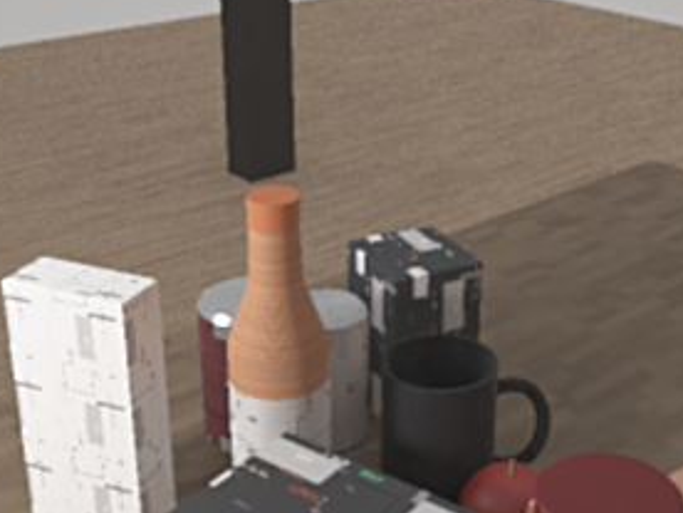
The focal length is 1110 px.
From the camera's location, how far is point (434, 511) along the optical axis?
589mm

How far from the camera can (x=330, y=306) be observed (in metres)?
0.720

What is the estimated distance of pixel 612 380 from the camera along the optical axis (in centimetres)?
88.6

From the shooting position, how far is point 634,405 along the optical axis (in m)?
0.852

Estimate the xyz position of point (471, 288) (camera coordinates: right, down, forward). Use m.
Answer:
(0.095, 0.024, 0.805)

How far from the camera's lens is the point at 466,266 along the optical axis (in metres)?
0.795

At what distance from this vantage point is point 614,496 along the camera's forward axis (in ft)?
1.935

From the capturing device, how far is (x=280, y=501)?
60.1 cm

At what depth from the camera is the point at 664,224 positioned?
117.7 centimetres

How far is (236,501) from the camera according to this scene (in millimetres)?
602

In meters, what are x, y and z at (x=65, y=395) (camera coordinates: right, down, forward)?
(-0.163, 0.082, 0.681)
